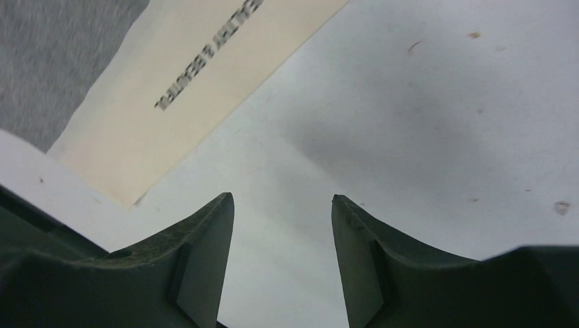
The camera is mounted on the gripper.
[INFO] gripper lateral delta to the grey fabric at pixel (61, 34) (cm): left by 13.8
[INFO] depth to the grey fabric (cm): 18.3
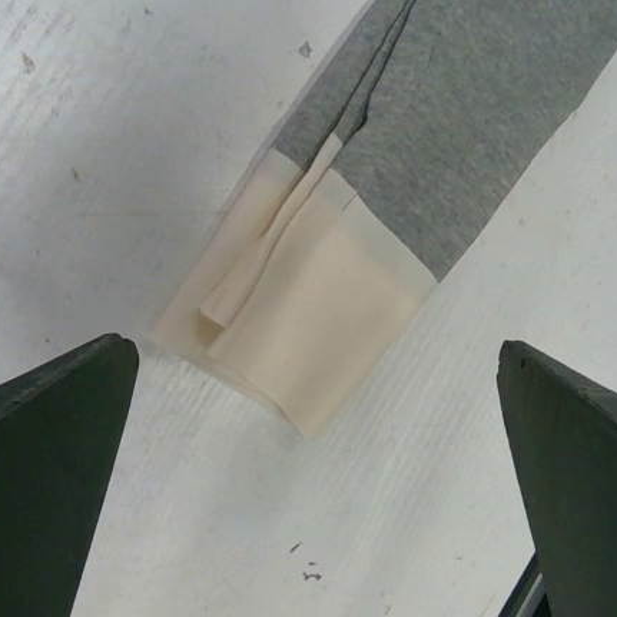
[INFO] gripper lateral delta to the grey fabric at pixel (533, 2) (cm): right by 8.1
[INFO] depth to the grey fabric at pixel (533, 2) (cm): 24.2
